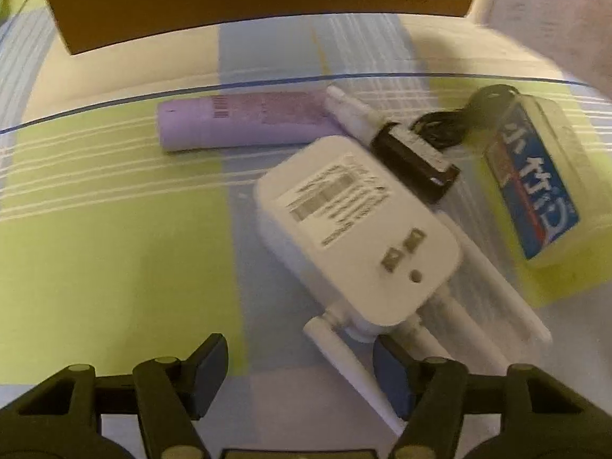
<question>Putting the white plug-in adapter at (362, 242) and the purple tube in a lunchbox without changing their sideways order in the image, on which side does the white plug-in adapter end up: left or right?</question>
<answer>right</answer>
<question>With image x growing to the right, if the target is the purple tube and the gripper is at the white plug-in adapter, is the error (target x minus gripper x) negative or positive?</question>
<answer>negative</answer>
